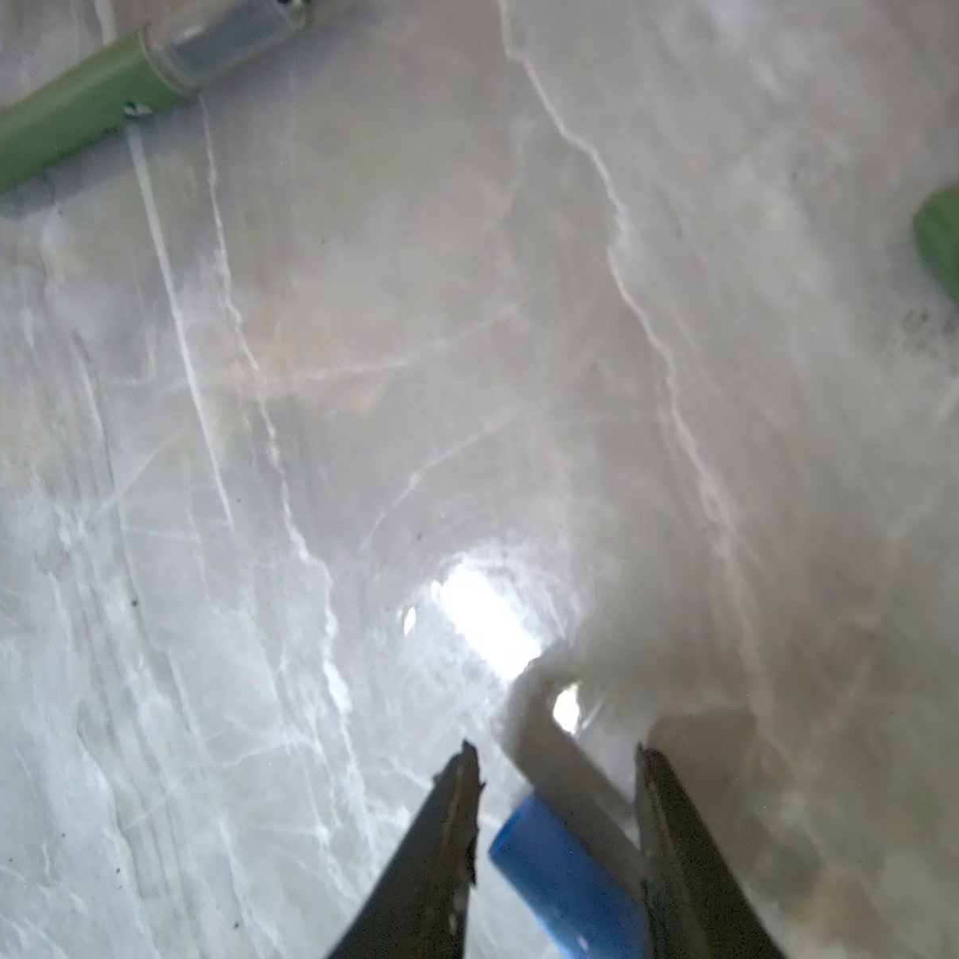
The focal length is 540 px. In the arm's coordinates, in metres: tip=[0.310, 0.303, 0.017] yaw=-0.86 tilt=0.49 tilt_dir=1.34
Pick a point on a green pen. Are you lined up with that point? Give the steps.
Green pen: at (147, 71)
Where the gripper would land: (560, 757)
Gap right in the picture ≈ -0.082 m
Gap up in the picture ≈ 0.124 m
Picture right, in the arm's axes = (cos(yaw), sin(yaw)) = (cos(-0.86), sin(-0.86)) = (0.652, -0.758)
Picture up, in the arm's axes = (-sin(yaw), cos(yaw)) = (0.758, 0.652)
Move = gap right · picture right + gap up · picture up = -0.082 · (0.652, -0.758) + 0.124 · (0.758, 0.652) = (0.041, 0.143) m
Goal = tip + move = (0.310, 0.303) + (0.041, 0.143) = (0.351, 0.446) m
Distance to move = √(0.041² + 0.143²) = 0.149 m
Lined up (within 0.02 m)? 0.149 ≥ 0.02, so no
